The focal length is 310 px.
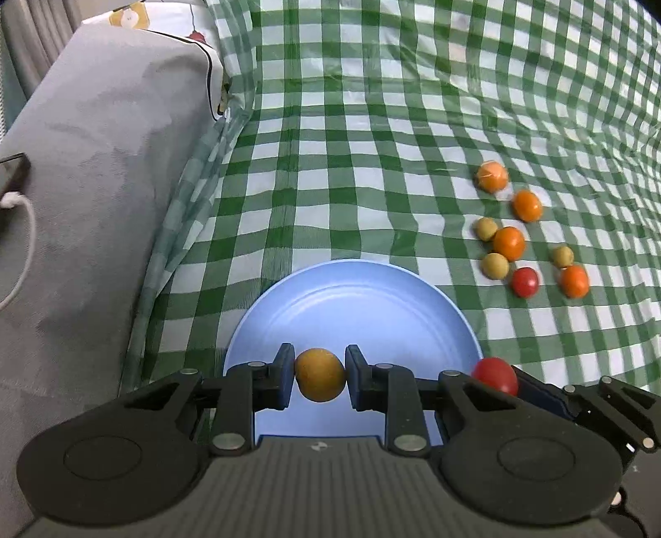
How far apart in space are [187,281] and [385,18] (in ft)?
1.476

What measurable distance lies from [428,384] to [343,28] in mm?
476

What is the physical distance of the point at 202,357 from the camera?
0.709ft

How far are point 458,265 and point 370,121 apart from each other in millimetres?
234

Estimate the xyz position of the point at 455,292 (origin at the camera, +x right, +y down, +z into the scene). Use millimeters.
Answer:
(118, 21, 275)

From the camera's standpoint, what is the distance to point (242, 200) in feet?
1.027

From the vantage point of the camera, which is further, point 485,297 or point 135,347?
point 485,297

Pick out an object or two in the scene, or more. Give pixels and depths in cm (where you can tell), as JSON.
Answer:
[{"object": "green checked cloth", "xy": [371, 145], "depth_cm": 36.2}, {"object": "grey cushion", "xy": [93, 165], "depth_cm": 17.2}, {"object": "light blue plate", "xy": [355, 303], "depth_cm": 25.2}, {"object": "phone", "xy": [13, 176]}, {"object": "small yellow-brown fruit", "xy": [320, 374], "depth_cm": 12.5}, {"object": "red tomato", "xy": [525, 282], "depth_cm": 26.3}]

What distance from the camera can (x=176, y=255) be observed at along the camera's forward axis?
258 millimetres

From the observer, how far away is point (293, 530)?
0.035m

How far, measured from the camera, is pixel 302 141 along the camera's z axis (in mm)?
362

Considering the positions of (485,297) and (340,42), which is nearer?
(485,297)

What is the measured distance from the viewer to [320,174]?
1.079 feet

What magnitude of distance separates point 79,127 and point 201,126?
16.8 cm

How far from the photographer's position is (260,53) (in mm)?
372

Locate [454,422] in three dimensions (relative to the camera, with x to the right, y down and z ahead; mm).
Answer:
(34, 41, 71)

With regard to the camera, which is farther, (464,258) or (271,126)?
(271,126)

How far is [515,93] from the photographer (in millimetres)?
407
